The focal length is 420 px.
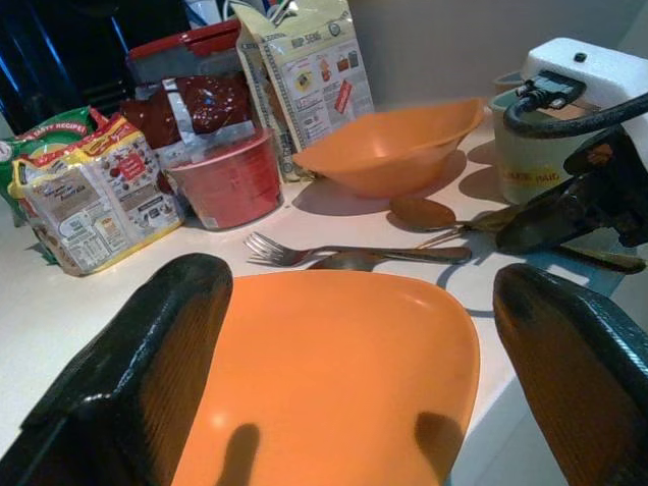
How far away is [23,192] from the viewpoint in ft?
1.331

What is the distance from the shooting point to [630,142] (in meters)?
0.179

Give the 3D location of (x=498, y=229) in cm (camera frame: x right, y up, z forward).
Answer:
(12.3, 0.9, 29.0)

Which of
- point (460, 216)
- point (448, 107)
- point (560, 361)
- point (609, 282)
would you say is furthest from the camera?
point (448, 107)

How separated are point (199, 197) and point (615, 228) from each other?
365 mm

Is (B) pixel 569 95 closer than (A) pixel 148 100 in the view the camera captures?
Yes

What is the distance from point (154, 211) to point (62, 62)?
24.1cm

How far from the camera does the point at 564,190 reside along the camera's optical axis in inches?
8.72

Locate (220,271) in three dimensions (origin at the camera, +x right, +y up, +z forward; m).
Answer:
(-0.023, -0.006, 0.093)

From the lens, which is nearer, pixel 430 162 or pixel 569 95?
pixel 569 95

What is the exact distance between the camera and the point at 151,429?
0.064 meters

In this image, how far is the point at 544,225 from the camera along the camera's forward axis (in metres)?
0.239

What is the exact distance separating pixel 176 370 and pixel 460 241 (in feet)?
0.857

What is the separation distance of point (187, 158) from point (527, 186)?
15.03 inches

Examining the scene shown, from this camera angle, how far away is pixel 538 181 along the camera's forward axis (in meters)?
0.296

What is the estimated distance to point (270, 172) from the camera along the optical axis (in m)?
0.454

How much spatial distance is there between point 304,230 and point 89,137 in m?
0.281

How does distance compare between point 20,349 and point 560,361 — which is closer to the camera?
point 560,361

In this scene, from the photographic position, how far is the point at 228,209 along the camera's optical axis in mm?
443

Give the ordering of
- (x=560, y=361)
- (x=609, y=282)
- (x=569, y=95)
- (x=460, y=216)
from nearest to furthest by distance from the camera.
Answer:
(x=560, y=361)
(x=569, y=95)
(x=609, y=282)
(x=460, y=216)

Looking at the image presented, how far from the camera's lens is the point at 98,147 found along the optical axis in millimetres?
457

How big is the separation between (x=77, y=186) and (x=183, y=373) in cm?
43.1

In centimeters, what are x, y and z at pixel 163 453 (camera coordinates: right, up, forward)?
(-2.7, -3.5, 6.9)
